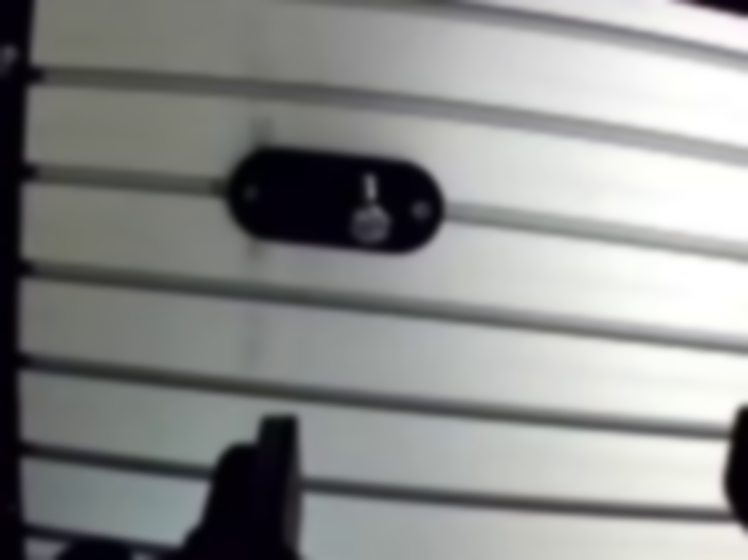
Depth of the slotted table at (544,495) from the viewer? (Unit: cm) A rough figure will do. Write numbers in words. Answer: forty-seven centimetres
